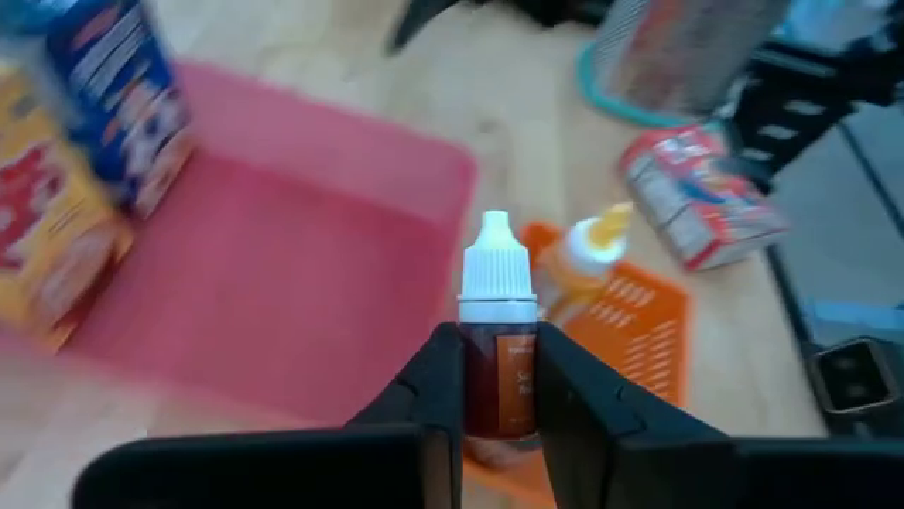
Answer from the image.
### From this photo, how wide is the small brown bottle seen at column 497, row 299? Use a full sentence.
The small brown bottle seen at column 497, row 299 measures 1.6 centimeters across.

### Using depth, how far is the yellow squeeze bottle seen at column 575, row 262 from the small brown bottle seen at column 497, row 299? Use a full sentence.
The distance separating the yellow squeeze bottle seen at column 575, row 262 and the small brown bottle seen at column 497, row 299 is roughly 14.4 centimeters.

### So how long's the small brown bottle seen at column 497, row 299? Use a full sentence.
In real life, the small brown bottle seen at column 497, row 299 is about 4.8 centimeters long.

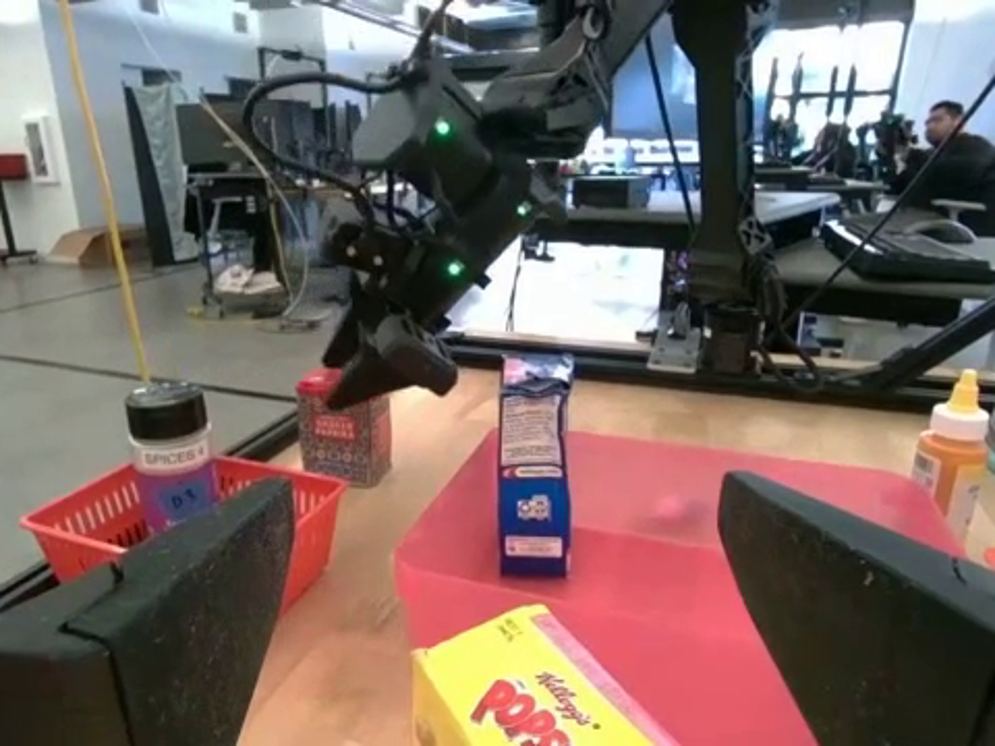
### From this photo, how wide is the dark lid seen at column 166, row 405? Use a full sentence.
The dark lid seen at column 166, row 405 measures 4.2 centimeters across.

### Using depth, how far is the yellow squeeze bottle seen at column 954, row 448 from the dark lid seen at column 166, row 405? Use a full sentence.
The distance separating the yellow squeeze bottle seen at column 954, row 448 and the dark lid seen at column 166, row 405 is roughly 46.1 centimeters.

